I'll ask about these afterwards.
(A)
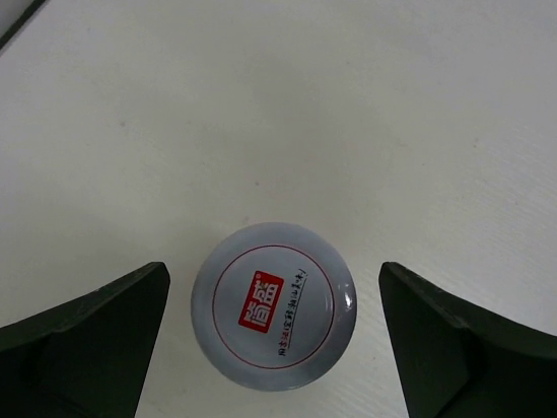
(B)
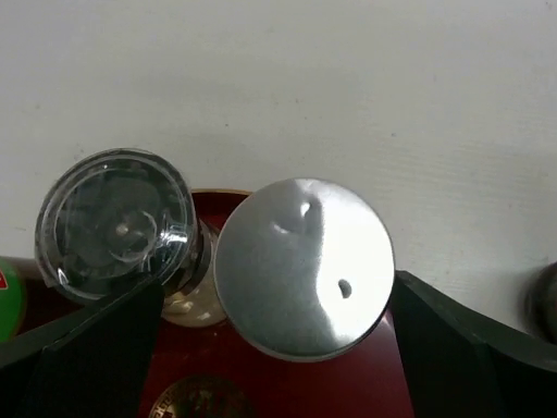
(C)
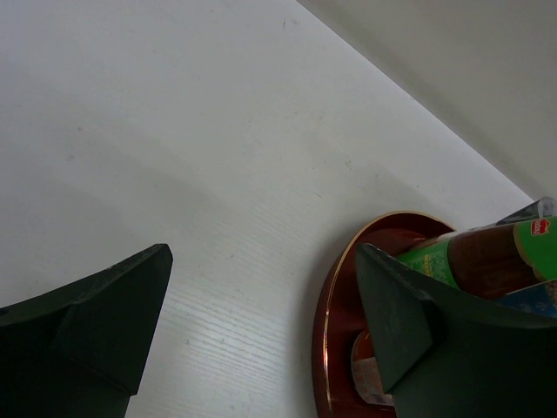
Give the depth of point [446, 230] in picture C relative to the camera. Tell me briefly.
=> 377 millimeters from the camera.
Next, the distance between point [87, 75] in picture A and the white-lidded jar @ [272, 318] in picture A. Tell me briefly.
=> The distance is about 227 millimeters.
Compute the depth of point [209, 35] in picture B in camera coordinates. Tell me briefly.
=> 354 millimeters or so.
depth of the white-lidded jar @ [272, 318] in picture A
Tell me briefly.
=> Somewhere near 142 millimeters.
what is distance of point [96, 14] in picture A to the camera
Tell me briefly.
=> Maybe 287 millimeters.
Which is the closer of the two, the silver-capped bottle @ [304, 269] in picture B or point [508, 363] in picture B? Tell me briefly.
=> point [508, 363] in picture B
